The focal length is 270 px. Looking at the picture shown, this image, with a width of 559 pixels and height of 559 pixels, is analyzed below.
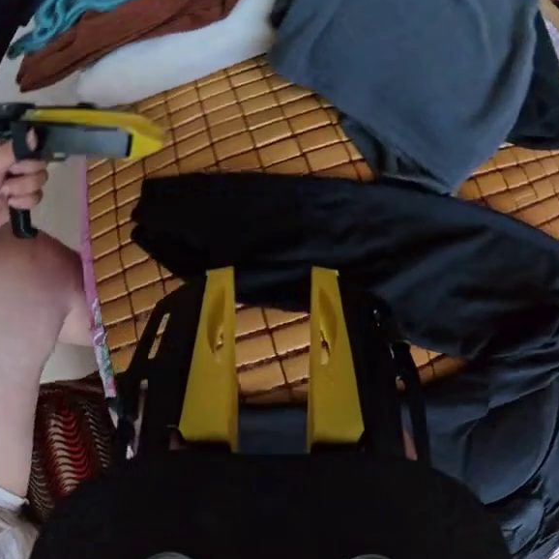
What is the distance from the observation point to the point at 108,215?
24.2 cm

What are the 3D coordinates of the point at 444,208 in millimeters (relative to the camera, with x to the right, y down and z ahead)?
(144, -60, 206)

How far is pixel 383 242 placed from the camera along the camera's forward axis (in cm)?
21.5

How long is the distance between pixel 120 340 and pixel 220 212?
15.2cm

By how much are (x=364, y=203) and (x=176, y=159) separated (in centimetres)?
18.4

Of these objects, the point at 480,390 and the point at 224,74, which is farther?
the point at 224,74

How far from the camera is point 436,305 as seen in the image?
208 mm

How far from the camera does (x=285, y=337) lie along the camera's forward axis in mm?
216

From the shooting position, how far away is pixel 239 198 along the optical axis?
22.5 centimetres

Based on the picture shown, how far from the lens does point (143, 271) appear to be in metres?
0.229

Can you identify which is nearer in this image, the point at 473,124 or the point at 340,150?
the point at 473,124

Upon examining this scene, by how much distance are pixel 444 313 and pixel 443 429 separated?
0.338ft

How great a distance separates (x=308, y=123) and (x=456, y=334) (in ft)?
0.764

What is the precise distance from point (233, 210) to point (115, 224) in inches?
4.97

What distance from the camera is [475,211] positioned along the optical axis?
0.663 ft

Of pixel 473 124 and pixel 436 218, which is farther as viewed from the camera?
pixel 436 218

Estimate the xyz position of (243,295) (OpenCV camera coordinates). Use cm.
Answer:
(-2.9, 1.3, 21.6)

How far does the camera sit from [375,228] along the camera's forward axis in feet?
0.710

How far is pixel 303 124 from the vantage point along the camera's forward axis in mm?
232

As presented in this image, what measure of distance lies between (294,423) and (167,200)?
22.3 cm

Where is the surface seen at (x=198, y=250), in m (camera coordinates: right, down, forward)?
(-0.069, -0.025, 0.224)
